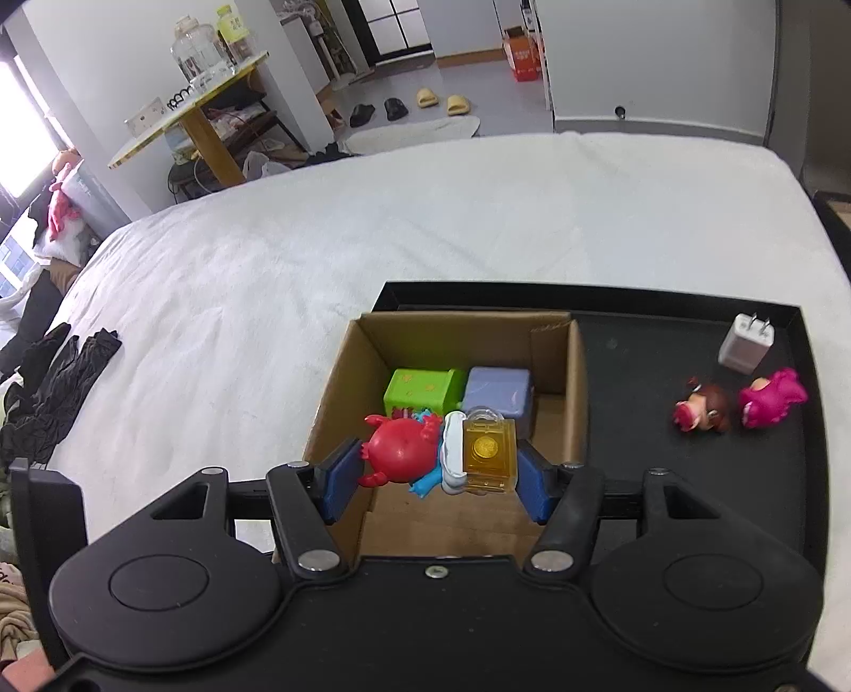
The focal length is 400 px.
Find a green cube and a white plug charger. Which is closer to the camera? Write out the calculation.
Green cube: pixel (419, 388), depth ≈ 27.0 cm
White plug charger: pixel (745, 346), depth ≈ 23.7 cm
Compare the depths: 23.7 < 27.0
Closer: white plug charger
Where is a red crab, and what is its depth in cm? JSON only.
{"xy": [399, 447], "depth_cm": 12.2}
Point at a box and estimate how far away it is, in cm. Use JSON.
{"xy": [576, 384], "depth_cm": 20.2}
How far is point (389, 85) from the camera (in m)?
2.141
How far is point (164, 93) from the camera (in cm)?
110.7
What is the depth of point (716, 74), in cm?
87.1
